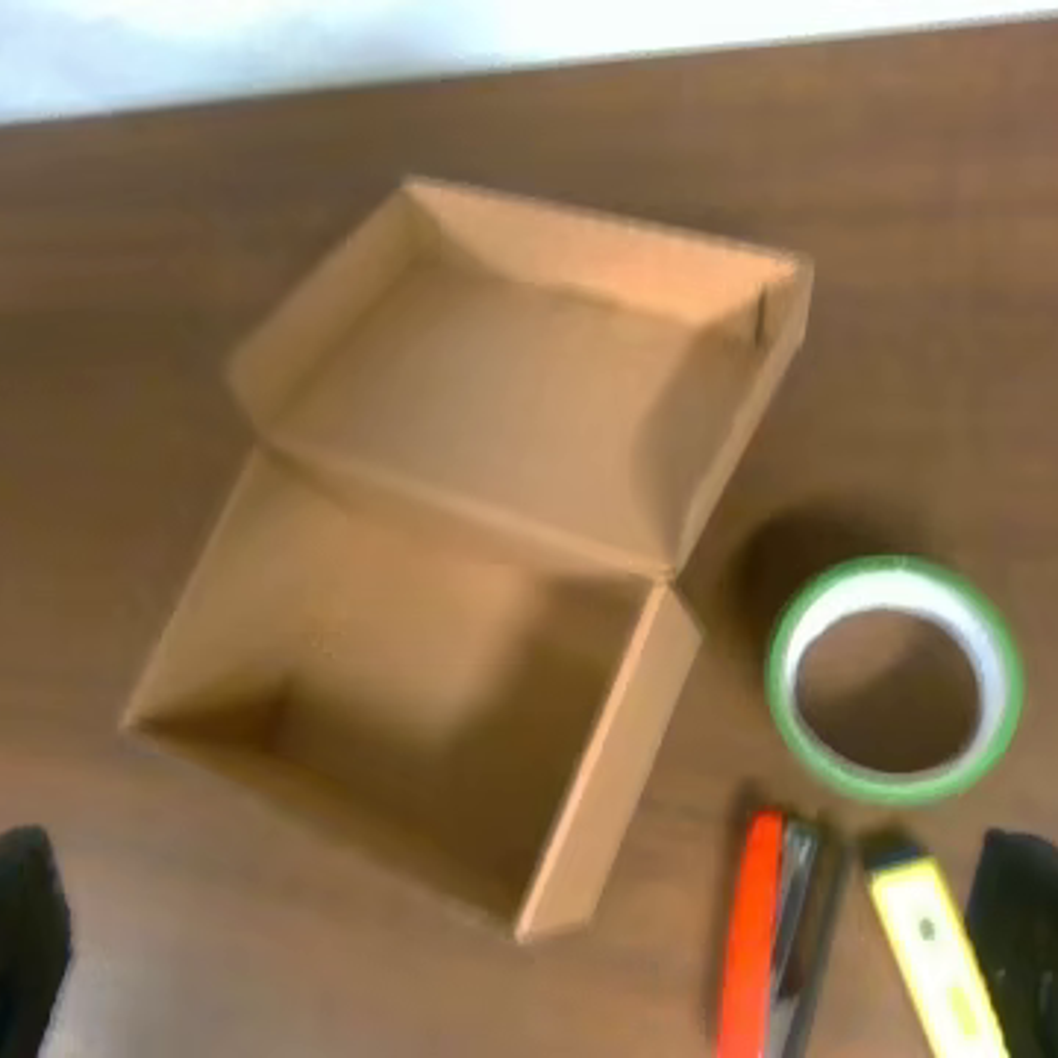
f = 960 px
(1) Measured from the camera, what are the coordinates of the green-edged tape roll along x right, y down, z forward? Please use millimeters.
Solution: (136, 24, 375)
